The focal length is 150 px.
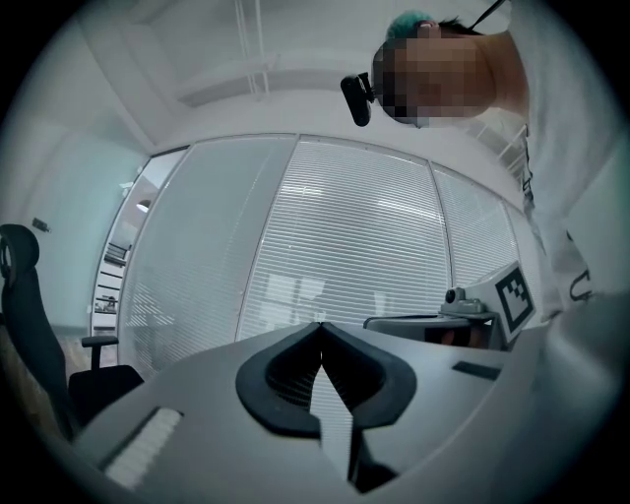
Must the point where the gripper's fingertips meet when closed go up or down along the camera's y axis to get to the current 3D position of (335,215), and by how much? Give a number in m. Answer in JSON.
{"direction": "up", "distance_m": 0.254}

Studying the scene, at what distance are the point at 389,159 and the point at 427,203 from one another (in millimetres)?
441

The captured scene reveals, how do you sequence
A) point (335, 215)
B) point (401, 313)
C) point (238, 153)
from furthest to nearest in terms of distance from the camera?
point (238, 153)
point (335, 215)
point (401, 313)

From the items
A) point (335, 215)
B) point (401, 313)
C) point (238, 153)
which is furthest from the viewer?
point (238, 153)

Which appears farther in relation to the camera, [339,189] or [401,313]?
[339,189]

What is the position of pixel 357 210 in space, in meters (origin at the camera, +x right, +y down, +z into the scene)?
(0.236, -0.235, 0.820)

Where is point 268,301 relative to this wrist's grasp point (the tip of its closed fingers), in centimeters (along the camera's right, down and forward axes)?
(-23.6, 18.6, 55.3)

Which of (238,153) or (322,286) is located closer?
(322,286)

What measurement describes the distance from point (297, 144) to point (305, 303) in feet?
3.764

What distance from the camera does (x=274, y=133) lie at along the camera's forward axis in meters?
1.055

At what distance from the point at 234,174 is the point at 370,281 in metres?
1.124

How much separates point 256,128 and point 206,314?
1515 millimetres

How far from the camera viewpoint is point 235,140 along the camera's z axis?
3.506 feet

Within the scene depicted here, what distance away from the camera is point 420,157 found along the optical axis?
981 millimetres

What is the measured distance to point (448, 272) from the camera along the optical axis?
69.8 centimetres

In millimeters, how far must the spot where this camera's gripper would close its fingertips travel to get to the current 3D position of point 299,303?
589

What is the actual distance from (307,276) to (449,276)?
0.815m

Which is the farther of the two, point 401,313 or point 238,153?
point 238,153

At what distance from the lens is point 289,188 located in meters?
0.870

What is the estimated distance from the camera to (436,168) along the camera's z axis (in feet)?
3.118

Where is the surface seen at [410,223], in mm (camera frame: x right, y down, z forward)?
(563, -162, 795)

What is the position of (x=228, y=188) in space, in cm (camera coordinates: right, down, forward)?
(-59.6, -42.6, 88.2)

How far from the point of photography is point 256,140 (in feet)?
3.452

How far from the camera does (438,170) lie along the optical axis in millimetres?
946

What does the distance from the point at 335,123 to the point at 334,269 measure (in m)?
1.187

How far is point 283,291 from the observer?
0.678m

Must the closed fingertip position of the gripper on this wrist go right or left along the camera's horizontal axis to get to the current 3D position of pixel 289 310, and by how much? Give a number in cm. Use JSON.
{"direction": "left", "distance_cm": 13.1}
